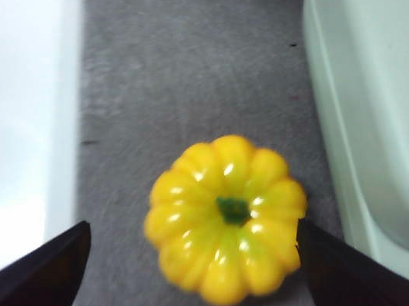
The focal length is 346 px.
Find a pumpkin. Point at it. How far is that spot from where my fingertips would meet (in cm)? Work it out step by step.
Where the fingertips would meet: pixel (195, 231), depth ≈ 12.3 cm
Pumpkin: pixel (226, 214), depth ≈ 15.6 cm
Ahead = object depth - fingertip depth = 15.6 - 12.3 = 3.3 cm
Right of the fingertips ≈ 1.4 cm
Down from the fingertips ≈ 0.0 cm
Total distance = sqrt(ahead^2 + right^2 + down^2) = sqrt(3.3^2 + 1.4^2 + 0.0^2) = 3.6 cm
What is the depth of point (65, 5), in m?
0.266
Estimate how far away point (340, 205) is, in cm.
17.7
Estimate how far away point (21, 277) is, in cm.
8.3
